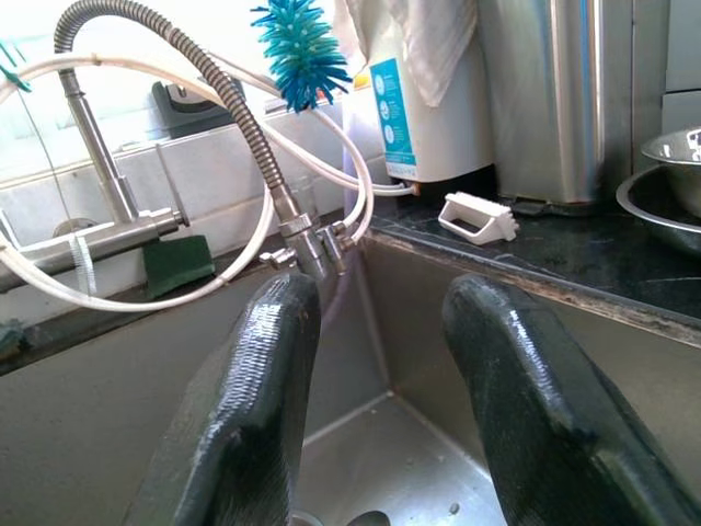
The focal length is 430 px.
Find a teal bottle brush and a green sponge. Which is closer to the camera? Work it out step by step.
Teal bottle brush: pixel (298, 49), depth: about 31.1 cm
Green sponge: pixel (176, 265), depth: about 41.6 cm
Compare the depths: 31.1 < 41.6
Closer: teal bottle brush
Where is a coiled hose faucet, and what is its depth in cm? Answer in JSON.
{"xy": [288, 208], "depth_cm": 31.3}
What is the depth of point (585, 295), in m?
0.245
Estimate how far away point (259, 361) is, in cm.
6.3
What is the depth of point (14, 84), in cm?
32.9
